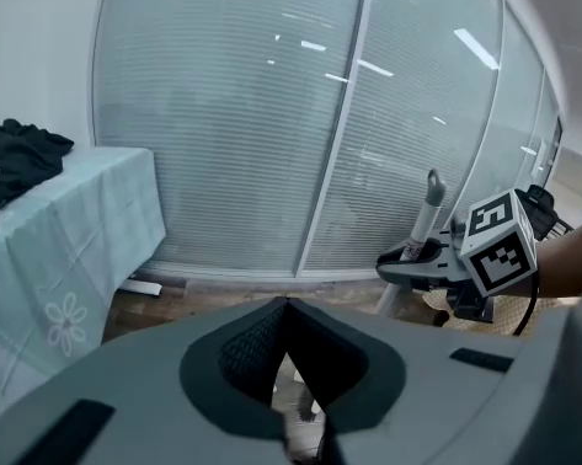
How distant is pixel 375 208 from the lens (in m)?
1.010

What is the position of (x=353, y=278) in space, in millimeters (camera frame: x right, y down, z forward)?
(451, 339, 1314)

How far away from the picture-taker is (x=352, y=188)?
0.907m

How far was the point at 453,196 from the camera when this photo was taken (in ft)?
3.527

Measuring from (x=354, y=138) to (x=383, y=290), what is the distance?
1.080m

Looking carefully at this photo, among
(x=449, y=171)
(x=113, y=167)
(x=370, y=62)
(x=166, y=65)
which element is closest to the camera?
(x=113, y=167)

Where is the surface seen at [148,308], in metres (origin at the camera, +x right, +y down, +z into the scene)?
(-0.734, 0.418, 0.806)

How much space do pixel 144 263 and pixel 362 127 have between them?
140.3 cm

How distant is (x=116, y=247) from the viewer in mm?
475

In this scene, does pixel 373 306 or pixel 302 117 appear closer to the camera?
pixel 302 117

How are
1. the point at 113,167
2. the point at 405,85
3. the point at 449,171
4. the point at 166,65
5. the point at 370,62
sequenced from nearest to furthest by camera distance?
1. the point at 113,167
2. the point at 166,65
3. the point at 370,62
4. the point at 405,85
5. the point at 449,171

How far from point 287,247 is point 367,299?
26.07 inches

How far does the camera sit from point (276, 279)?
1.164 m

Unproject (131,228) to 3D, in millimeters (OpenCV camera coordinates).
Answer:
(-576, 1, 546)

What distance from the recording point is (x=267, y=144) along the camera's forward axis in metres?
0.713

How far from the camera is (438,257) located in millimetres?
202

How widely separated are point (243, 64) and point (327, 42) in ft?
1.150

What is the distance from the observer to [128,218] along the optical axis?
1.717 feet

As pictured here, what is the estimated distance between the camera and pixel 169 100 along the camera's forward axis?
0.523 m

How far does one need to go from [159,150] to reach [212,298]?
799 mm

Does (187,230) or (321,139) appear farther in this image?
(187,230)

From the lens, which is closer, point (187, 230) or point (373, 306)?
point (187, 230)

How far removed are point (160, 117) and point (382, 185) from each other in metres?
1.094
